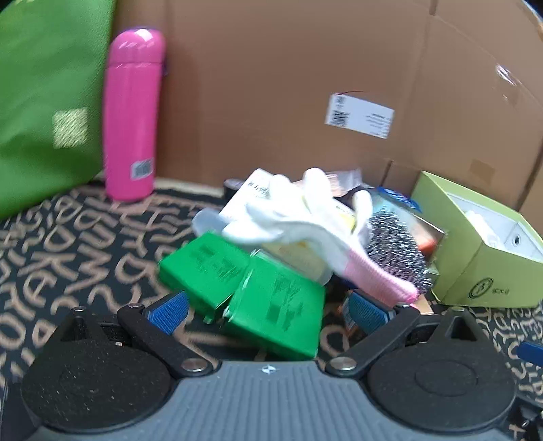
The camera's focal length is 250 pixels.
1. I'd like the distance from the camera to the white-and-pink knitted glove at column 305, row 224.
about 186 millimeters
2. How far from the camera would you say the point at column 361, row 98 is?
about 252 millimeters
3. Which lies at the greater depth: the steel-wool scouring ball at column 397, row 254 or the point at column 351, row 66?
the point at column 351, row 66
4. Looking at this photo, what's the depth of the point at column 330, row 324?
about 181 millimeters
5. What's the distance from my viewpoint to the point at column 256, row 289?
about 155 millimeters
6. How far back from the lens is the point at column 249, row 265?
about 170 millimeters
